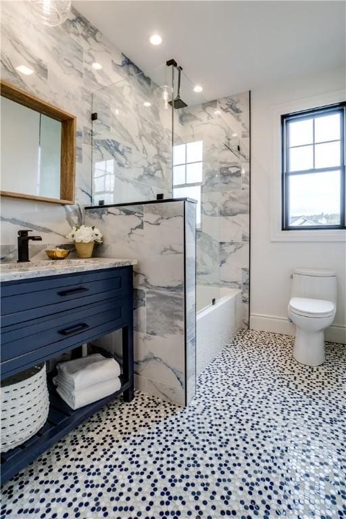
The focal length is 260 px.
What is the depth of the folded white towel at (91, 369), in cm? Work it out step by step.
Opposite edges: (55, 380), (118, 363)
True size ≈ 38.5 cm
Size in the image = √((118 − 55)² + (380 − 363)²) = 65 px
Depth = focal length × true size ÷ size in the image = 260 × 38.5 ÷ 65 = 154.0 cm
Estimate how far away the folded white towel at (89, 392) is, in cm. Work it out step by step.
Opposite edges: (57, 393), (121, 384)
True size ≈ 36.3 cm
Size in the image = √((121 − 57)² + (393 − 384)²) = 65 px
Depth = focal length × true size ÷ size in the image = 260 × 36.3 ÷ 65 = 145.2 cm
